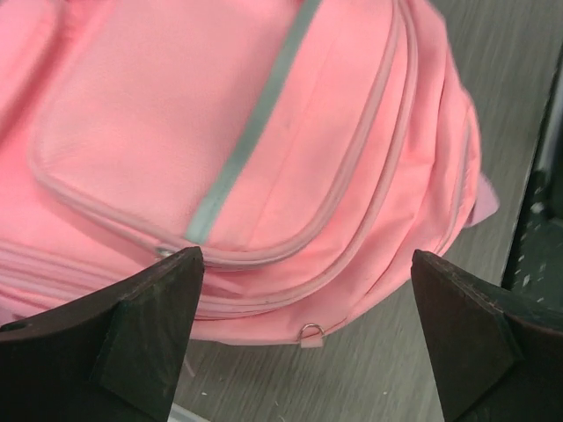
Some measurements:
The distance between the lens and the point at (75, 142) is 182 mm.
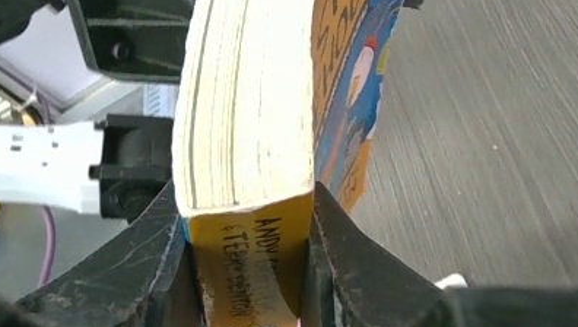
The distance between the lens and the point at (165, 140) is 514 mm.
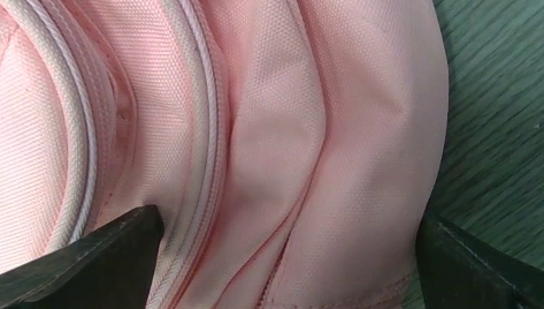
The distance between the lens and the point at (22, 103) is 140 mm.
